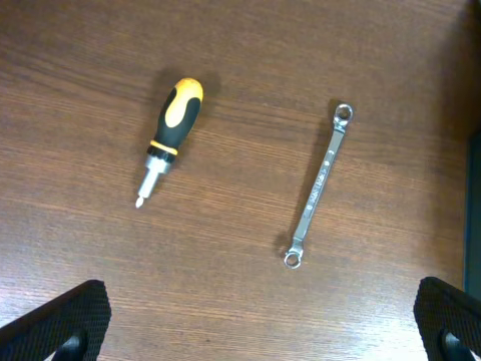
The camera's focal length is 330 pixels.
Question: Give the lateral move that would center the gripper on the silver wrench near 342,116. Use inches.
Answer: right: 3 inches

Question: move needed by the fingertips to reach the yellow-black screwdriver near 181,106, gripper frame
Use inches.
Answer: left: 3 inches, up: 0 inches and forward: 8 inches

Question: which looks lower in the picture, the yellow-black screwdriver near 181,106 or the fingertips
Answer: the fingertips

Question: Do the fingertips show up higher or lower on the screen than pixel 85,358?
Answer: higher

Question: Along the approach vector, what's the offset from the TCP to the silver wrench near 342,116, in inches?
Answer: 10 inches

